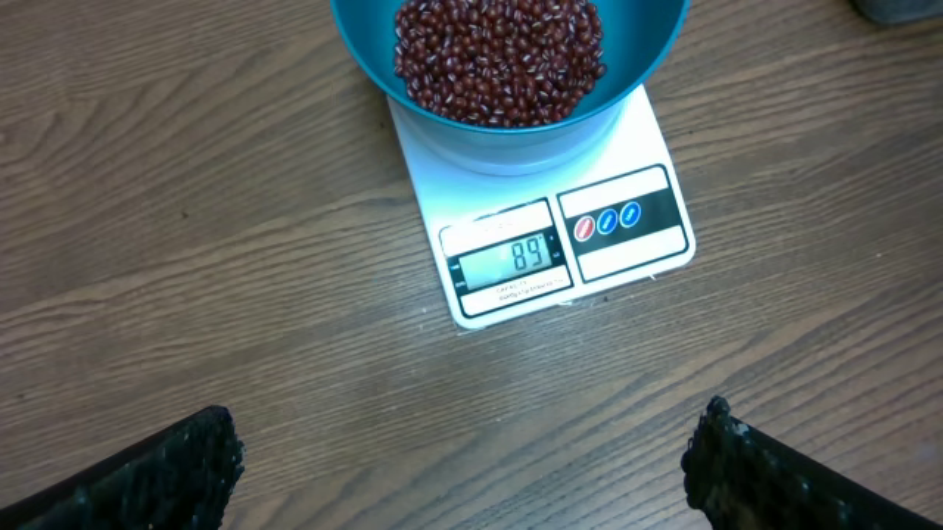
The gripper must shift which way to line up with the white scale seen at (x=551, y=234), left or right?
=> Right.
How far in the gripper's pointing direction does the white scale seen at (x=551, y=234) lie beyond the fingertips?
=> ~19.1cm.
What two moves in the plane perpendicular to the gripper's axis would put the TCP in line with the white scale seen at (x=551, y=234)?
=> Right by 4.6cm and down by 3.6cm.
